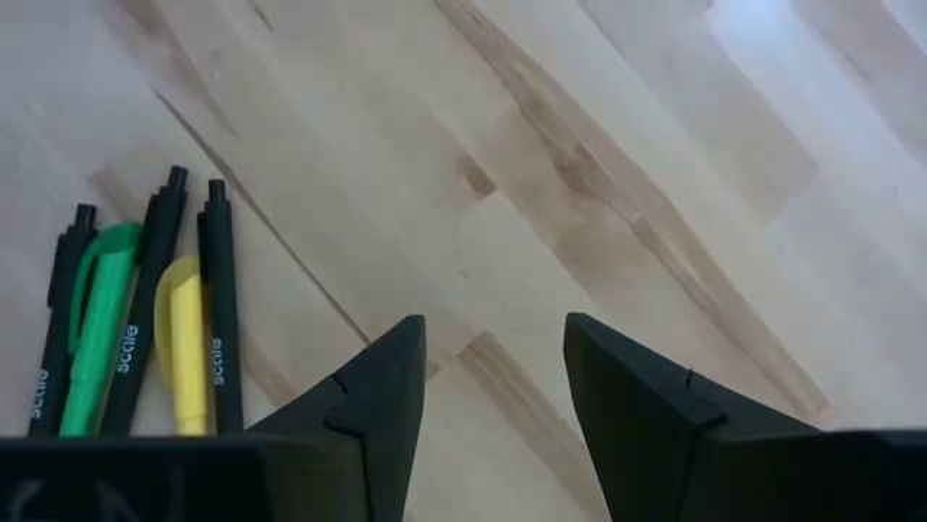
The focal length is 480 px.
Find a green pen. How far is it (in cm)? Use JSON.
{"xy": [110, 251], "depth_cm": 18.3}
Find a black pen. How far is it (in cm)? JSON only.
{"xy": [165, 203], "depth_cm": 18.9}
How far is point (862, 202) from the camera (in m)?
0.230
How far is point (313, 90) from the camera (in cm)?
20.7
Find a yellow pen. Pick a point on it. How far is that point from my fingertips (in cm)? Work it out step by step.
Where the fingertips would meet: pixel (507, 341), depth ~ 10.9 cm
Yellow pen: pixel (178, 296), depth ~ 18.3 cm
Ahead = object depth - fingertip depth = 18.3 - 10.9 = 7.4 cm
Right of the fingertips ~ -12.1 cm
Down from the fingertips ~ -0.4 cm
Total distance = sqrt(ahead**2 + right**2 + down**2) = sqrt(7.4**2 + (-12.1)**2 + (-0.4)**2) = 14.2 cm
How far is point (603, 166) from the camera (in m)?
0.218
